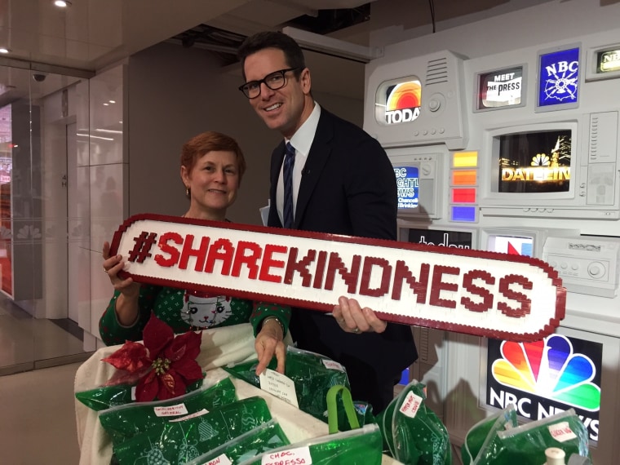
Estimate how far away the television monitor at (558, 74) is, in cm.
218.6
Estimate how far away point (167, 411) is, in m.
0.884
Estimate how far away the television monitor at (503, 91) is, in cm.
240.4
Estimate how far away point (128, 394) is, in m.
0.940
